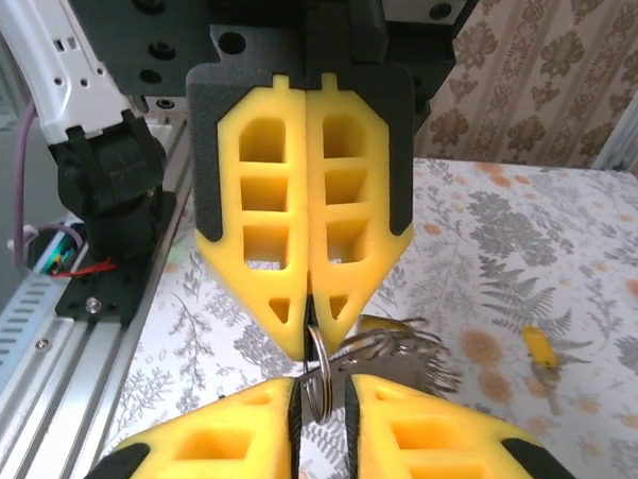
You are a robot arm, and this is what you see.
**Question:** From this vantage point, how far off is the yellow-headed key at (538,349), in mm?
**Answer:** around 397 mm

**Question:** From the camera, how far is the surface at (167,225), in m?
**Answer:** around 0.483 m

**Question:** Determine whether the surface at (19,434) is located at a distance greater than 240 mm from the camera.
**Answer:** yes

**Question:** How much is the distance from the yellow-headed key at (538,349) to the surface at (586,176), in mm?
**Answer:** around 411 mm

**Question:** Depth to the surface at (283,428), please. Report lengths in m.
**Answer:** around 0.069 m

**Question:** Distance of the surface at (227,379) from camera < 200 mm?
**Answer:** no

